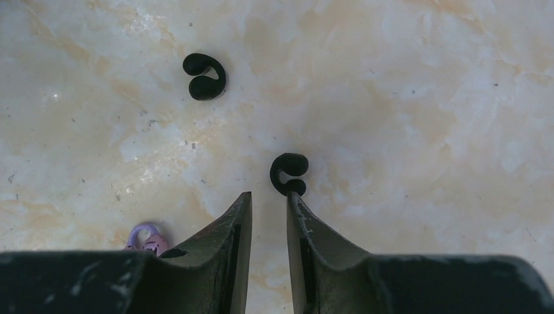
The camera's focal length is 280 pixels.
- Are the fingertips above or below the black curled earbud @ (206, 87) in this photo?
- below
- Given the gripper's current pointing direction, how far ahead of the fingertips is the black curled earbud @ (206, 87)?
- 5 cm
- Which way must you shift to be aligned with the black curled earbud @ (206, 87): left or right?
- left
